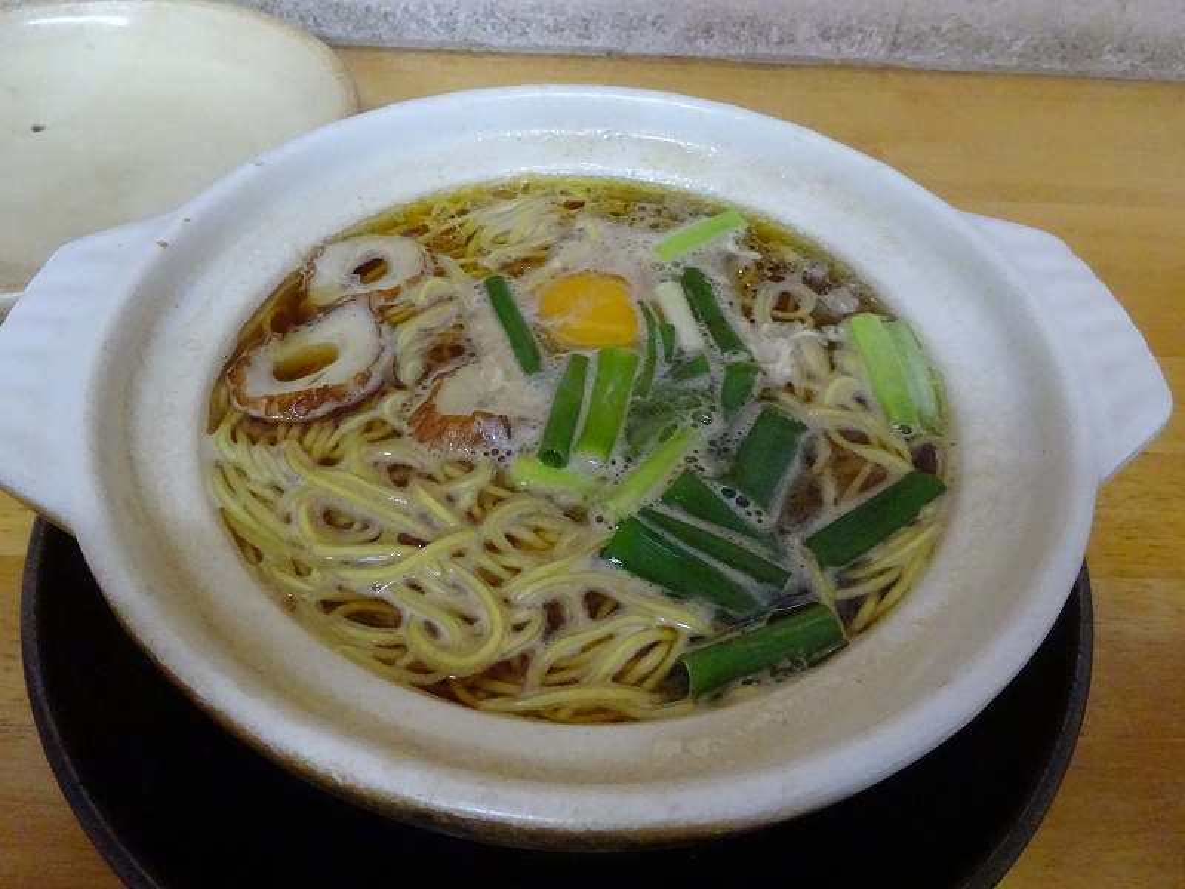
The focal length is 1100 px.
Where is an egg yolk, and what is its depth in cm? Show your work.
Location: (590, 311)
Endpoints: (539, 303), (637, 319)
Size in pixels = √((637 - 539)² + (319 - 303)²) = 99 px
True size ≈ 2.8 cm
Distance from the camera = focal length × true size / size in pixels = 1100 × 2.8 / 99 = 31.1 cm
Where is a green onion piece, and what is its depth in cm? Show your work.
Location: (765, 649)
Endpoints: (688, 674), (840, 624)
Size in pixels = √((840 - 688)² + (674 - 624)²) = 160 px
True size ≈ 3.5 cm
Distance from the camera = focal length × true size / size in pixels = 1100 × 3.5 / 160 = 24.1 cm
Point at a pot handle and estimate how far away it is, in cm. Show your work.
Location: (1087, 341)
Endpoints: (1016, 222), (1150, 442)
Size in pixels = √((1150 - 1016)² + (442 - 222)²) = 258 px
True size ≈ 6.1 cm
Distance from the camera = focal length × true size / size in pixels = 1100 × 6.1 / 258 = 26.0 cm
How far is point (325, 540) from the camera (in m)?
0.264
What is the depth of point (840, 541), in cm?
26.2
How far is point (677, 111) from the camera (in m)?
0.338
